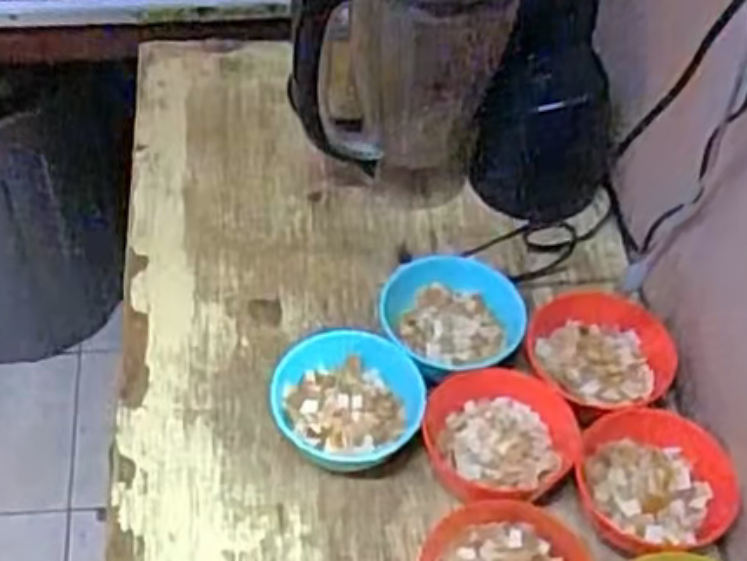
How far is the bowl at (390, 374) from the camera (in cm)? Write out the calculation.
Endpoints: (267, 400), (427, 400)
Real size ≈ 12.2 cm
Size in the image = 427 - 267 = 160 px
Focal length ≈ 1040 px
Distance = focal length · real size / size in the image = 1040 · 12.2 / 160 = 79.3 cm
